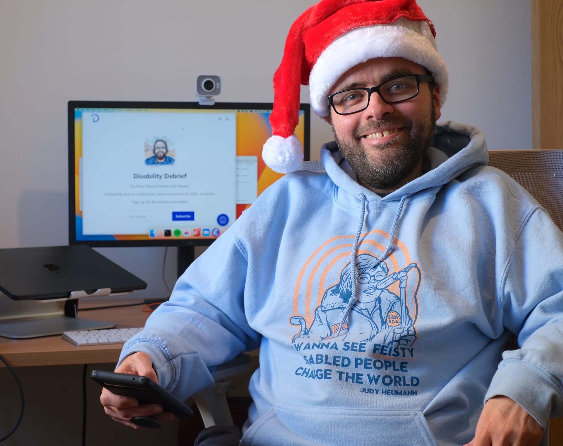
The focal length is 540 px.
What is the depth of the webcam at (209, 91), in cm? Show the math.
Endpoints: (208, 75), (208, 105)
Physical span ≈ 8.6 cm
Span in the image = 105 − 75 = 30 px
Distance from the camera = focal length × physical span / span in the image = 540 × 8.6 / 30 = 154.8 cm
